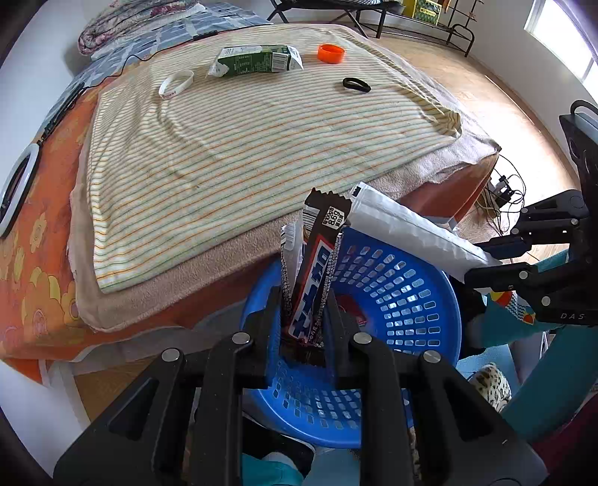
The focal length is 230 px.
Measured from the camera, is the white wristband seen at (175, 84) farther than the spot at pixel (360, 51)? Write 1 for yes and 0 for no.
0
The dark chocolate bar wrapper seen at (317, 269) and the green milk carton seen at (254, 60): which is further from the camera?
green milk carton
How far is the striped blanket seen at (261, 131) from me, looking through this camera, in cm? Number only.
22.8
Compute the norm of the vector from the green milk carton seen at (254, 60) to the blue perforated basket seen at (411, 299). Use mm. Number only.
416
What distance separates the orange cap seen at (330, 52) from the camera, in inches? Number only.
11.4
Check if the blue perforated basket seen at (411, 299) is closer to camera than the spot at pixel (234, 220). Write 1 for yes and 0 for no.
0
